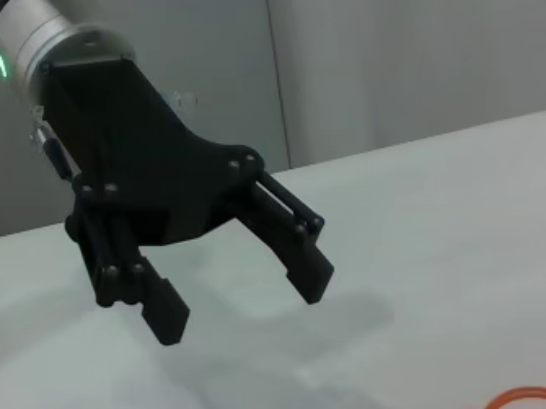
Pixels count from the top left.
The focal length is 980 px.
the depth at point (537,158)?
A. 0.4 m
B. 0.6 m
C. 1.1 m
D. 0.8 m
D. 0.8 m
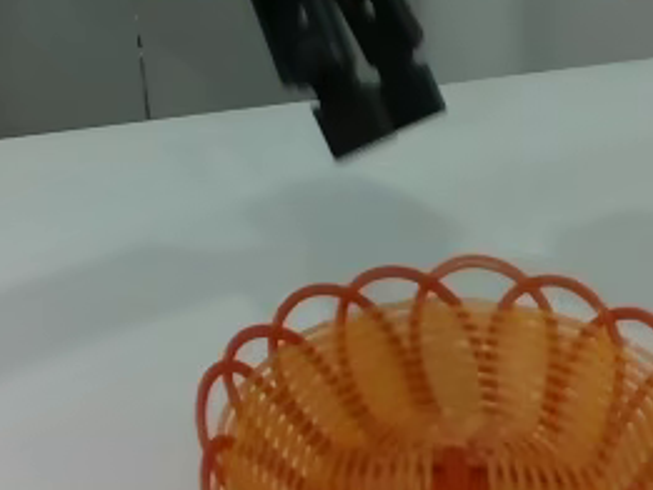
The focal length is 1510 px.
the depth at point (519,258)?
A. 0.6 m
B. 0.3 m
A. 0.6 m
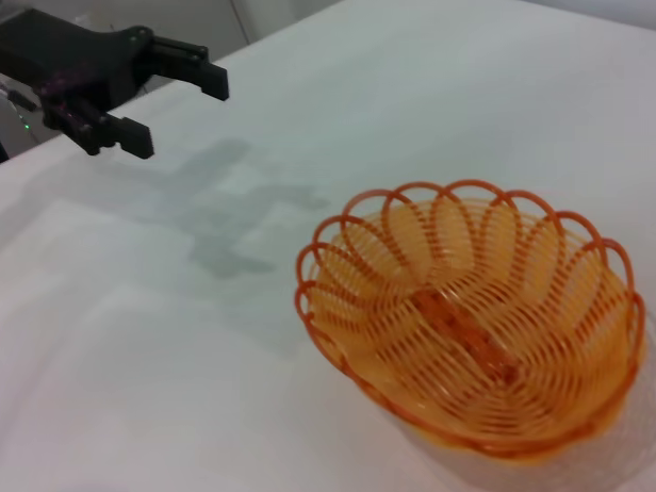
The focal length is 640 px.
the depth at point (102,435)?
A. 0.4 m
B. 0.2 m
A. 0.4 m
